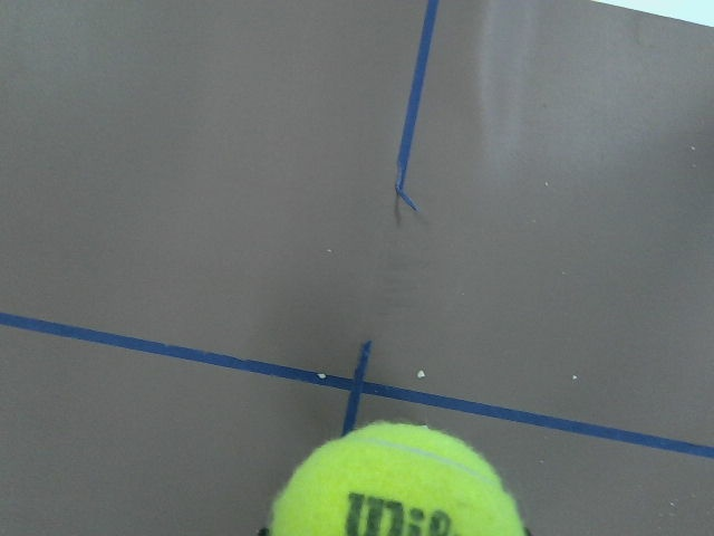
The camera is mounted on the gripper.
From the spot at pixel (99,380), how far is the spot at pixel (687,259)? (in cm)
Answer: 52.7
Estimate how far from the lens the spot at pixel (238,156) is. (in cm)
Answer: 45.7
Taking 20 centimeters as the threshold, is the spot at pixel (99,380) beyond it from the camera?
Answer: yes
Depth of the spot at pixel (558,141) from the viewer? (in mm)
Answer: 472
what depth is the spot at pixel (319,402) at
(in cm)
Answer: 44.0
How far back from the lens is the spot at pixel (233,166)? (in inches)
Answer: 17.9
